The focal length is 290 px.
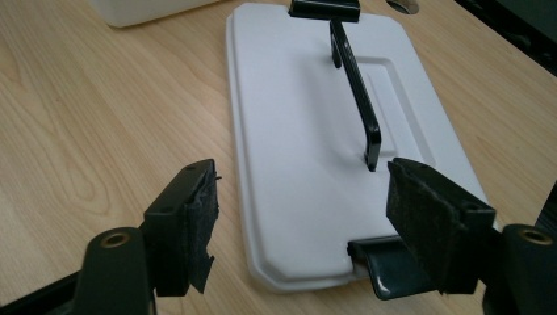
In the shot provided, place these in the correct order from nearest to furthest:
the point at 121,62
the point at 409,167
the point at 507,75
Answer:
the point at 409,167 → the point at 121,62 → the point at 507,75

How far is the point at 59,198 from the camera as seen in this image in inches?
6.78

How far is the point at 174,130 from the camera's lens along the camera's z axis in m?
0.210

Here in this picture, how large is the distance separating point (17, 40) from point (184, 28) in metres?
0.123

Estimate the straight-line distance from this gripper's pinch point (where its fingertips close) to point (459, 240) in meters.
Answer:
0.058

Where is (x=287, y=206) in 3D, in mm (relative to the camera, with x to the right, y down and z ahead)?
(5, 30, 173)

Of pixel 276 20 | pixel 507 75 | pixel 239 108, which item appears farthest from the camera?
pixel 507 75

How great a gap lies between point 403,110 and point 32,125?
27.6cm

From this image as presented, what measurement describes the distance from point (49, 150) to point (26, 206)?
0.038 meters

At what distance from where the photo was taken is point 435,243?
7.4cm

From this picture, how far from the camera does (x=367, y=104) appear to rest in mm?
175

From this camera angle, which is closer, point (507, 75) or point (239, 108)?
point (239, 108)

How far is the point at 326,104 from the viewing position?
217 mm

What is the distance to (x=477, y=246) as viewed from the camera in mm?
67

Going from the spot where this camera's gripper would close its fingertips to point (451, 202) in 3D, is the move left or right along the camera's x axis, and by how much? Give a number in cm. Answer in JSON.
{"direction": "right", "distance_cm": 3.4}

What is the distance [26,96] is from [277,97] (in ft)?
0.572

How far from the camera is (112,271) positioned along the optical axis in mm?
56

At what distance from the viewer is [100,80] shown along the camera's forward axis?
0.705 feet

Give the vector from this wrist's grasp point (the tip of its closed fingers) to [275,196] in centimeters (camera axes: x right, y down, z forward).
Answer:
(-1.1, 1.7, 6.2)

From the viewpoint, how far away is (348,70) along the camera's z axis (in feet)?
0.628

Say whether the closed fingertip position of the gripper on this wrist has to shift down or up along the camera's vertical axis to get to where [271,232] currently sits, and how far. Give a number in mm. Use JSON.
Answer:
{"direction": "down", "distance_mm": 37}

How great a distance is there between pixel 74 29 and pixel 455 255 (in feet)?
0.960

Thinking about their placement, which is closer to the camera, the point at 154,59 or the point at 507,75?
the point at 154,59

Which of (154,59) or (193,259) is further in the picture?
(154,59)

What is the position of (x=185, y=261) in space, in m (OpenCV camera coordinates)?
(-0.023, 0.026, 0.070)

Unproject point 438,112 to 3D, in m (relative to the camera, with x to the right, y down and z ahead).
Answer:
(0.136, -0.038, 0.242)

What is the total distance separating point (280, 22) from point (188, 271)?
23.1cm
